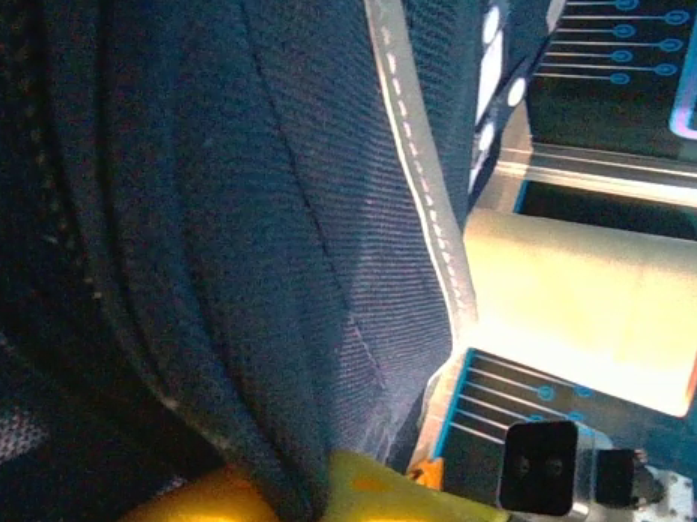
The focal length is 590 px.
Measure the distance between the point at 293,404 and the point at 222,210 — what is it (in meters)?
0.028

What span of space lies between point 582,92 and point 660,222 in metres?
0.205

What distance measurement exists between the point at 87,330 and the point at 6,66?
0.030m

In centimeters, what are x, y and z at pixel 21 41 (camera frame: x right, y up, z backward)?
(-3.1, 2.1, -5.3)

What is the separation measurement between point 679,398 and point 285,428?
1.471ft

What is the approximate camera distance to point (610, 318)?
460 millimetres

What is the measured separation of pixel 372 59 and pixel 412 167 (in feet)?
0.079

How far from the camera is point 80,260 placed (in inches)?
2.46

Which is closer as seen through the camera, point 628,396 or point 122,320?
point 122,320

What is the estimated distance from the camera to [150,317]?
6.4cm

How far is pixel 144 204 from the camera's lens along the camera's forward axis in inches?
2.36

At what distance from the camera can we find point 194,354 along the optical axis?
0.067 m

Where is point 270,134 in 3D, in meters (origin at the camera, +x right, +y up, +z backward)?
(-0.010, 0.016, -0.074)

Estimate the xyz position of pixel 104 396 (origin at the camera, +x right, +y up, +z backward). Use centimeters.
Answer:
(-3.1, -1.7, -7.2)

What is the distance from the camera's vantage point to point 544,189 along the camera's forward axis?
31.70 inches

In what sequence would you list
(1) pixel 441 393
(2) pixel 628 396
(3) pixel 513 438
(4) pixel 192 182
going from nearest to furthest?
(4) pixel 192 182, (3) pixel 513 438, (2) pixel 628 396, (1) pixel 441 393

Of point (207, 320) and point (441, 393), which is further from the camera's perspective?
point (441, 393)

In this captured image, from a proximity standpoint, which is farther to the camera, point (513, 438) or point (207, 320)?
point (513, 438)

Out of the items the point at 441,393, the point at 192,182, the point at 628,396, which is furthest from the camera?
the point at 441,393

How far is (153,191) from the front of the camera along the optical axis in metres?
0.060

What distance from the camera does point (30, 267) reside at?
0.200 feet

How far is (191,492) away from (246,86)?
5.2 centimetres

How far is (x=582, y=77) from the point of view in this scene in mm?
635
